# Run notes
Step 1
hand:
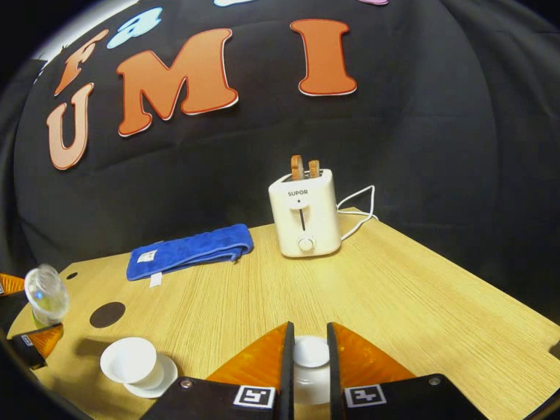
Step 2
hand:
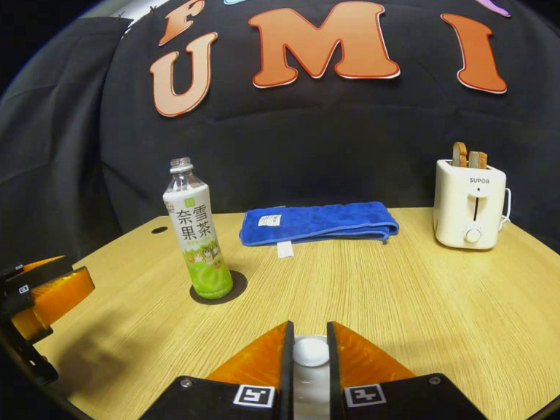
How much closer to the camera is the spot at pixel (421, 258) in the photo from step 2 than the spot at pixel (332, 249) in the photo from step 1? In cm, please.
10.5 cm
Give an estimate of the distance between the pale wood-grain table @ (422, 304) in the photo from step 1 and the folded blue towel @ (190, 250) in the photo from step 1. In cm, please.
51.7 cm
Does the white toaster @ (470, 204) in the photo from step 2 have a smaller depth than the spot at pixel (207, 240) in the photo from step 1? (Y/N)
Y
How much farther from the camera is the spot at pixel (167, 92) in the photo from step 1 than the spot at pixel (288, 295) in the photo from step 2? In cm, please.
20.9 cm
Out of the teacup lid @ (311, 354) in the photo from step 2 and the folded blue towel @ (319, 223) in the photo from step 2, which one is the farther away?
the folded blue towel
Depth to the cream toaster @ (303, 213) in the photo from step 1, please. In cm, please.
43.0 cm
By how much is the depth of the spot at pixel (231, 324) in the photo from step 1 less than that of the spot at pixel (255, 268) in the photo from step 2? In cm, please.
10.3 cm
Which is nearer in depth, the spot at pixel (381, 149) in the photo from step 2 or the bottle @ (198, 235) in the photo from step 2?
the bottle @ (198, 235) in the photo from step 2
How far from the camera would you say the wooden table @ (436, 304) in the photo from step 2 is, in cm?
21.7 cm
